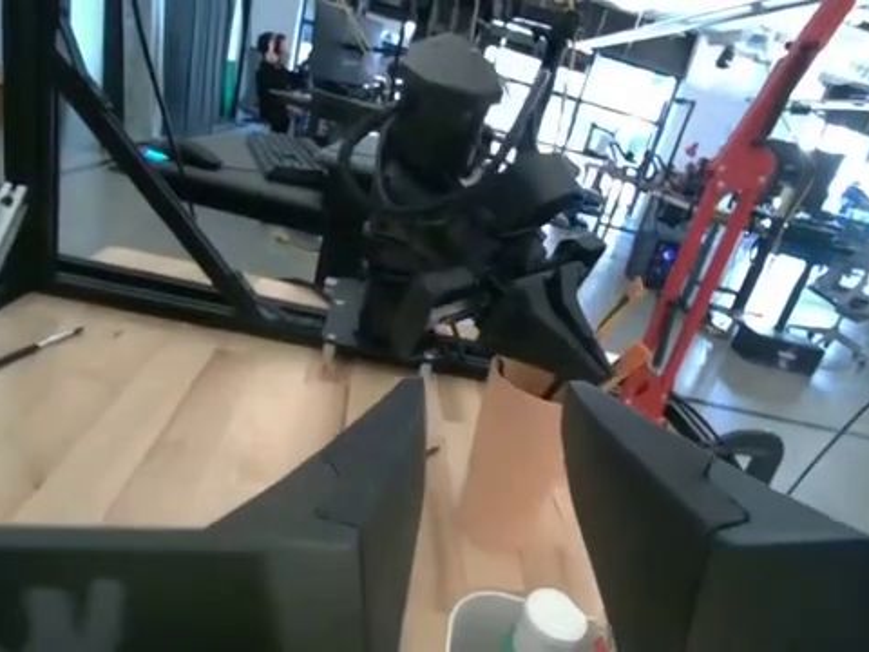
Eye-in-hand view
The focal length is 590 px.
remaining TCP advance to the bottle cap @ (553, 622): 0.09 meters
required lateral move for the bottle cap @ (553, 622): right
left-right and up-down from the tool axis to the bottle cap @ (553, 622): 0.03 meters right, then 0.14 meters down
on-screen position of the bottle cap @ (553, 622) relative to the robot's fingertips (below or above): below
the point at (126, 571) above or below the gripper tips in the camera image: below
